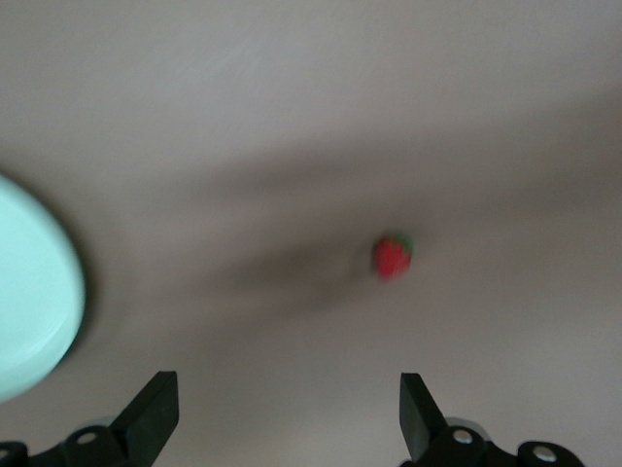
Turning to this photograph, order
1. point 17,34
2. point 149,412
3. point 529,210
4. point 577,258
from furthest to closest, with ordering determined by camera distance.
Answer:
point 577,258, point 529,210, point 17,34, point 149,412

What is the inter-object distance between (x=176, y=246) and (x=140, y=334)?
0.09 metres

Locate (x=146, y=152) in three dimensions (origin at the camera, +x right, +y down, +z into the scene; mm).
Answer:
(-128, -65, 286)

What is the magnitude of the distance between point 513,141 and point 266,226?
0.22 metres

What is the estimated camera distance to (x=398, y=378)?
1.247 ft

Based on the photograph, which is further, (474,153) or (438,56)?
(474,153)

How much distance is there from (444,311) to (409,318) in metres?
0.04

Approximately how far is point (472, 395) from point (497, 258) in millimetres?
157

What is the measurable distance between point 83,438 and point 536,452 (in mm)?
120

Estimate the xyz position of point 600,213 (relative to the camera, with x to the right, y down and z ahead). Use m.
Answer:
(0.266, -0.022, 0.346)

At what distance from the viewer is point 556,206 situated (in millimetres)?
339

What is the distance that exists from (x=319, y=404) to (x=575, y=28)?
0.40 metres

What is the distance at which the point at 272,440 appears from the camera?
38.6 cm

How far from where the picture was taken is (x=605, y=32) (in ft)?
0.97

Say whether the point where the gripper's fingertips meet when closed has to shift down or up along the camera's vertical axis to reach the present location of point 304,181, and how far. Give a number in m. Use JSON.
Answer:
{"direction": "up", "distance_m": 0.108}

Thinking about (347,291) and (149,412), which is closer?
(149,412)

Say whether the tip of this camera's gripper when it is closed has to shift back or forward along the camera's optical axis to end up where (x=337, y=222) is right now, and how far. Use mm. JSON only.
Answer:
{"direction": "forward", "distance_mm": 156}

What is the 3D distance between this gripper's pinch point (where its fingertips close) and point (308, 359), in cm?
20.3

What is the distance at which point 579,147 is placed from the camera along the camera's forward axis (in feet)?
1.06

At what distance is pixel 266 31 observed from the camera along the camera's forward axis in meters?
0.27

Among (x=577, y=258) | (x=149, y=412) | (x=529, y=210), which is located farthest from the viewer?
(x=577, y=258)

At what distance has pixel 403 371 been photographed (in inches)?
14.88

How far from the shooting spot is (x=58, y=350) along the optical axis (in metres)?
0.30

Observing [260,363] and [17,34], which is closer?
[17,34]

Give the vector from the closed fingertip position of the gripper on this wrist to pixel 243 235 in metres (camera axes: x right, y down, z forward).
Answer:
(-0.049, -0.064, 0.151)

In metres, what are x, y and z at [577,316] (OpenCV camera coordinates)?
(0.269, 0.081, 0.381)

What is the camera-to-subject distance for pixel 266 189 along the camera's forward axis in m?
0.30
